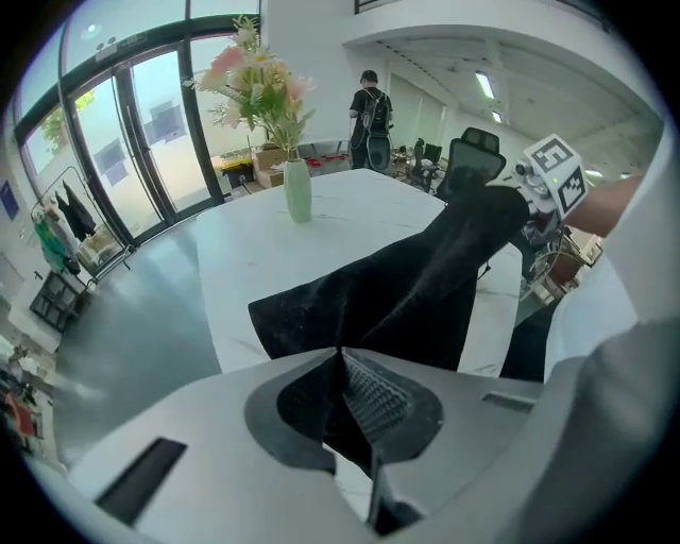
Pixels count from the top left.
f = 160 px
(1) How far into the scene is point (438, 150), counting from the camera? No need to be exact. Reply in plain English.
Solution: Its depth is about 334 cm.
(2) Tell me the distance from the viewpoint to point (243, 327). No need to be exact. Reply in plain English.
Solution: 18 cm, roughly.
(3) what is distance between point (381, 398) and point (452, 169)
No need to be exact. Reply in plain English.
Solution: Roughly 177 cm in a straight line.
